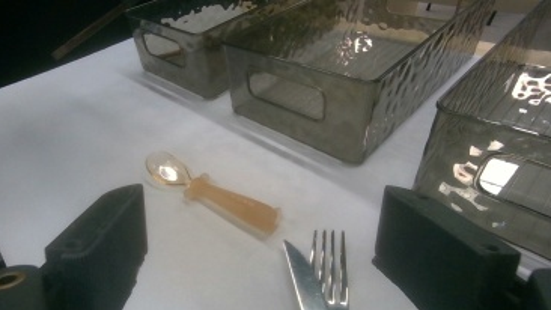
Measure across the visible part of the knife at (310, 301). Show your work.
Physical size ≈ 1.4 cm
Opposite edges: (299, 305), (322, 298)
Size in the image = √((322 - 299)² + (305 - 298)²) = 24 px
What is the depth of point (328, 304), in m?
0.189
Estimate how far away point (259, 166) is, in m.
0.286
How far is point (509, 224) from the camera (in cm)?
19.3
